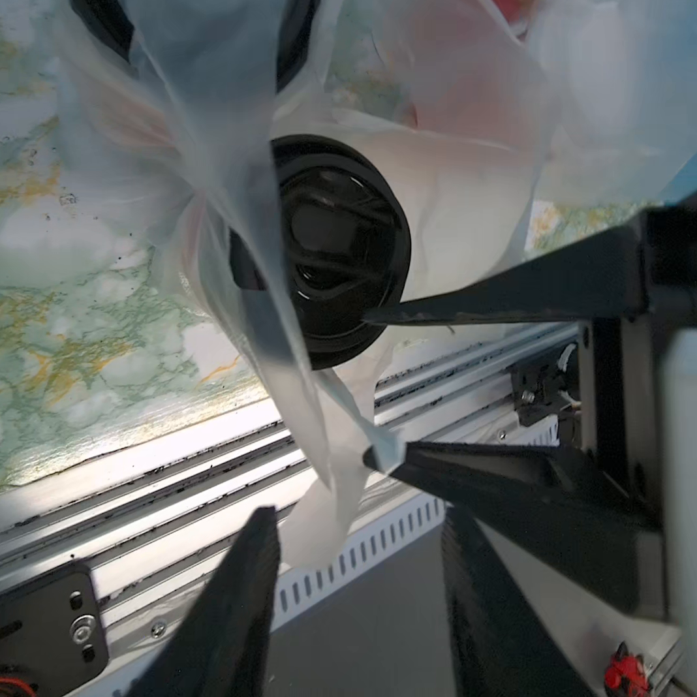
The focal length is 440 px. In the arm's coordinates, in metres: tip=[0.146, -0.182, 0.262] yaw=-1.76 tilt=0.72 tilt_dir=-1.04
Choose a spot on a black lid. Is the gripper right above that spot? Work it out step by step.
Black lid: pixel (342, 218)
Spot straight below the gripper: (154, 355)
Gap right in the picture ~ 0.038 m
Gap up in the picture ~ 0.072 m
Picture right, in the arm's axes = (cos(yaw), sin(yaw)) = (cos(-1.76), sin(-1.76)) = (-0.188, -0.982)
Picture up, in the arm's axes = (-sin(yaw), cos(yaw)) = (0.982, -0.188)
Move = gap right * picture right + gap up * picture up = 0.038 * (-0.188, -0.982) + 0.072 * (0.982, -0.188) = (0.064, -0.051) m
Goal = tip + move = (0.146, -0.182) + (0.064, -0.051) = (0.210, -0.233) m
Distance to move = sqrt(0.064**2 + (-0.051)**2) = 0.082 m
Lined up (within 0.02 m)? 0.082 >= 0.02, so no
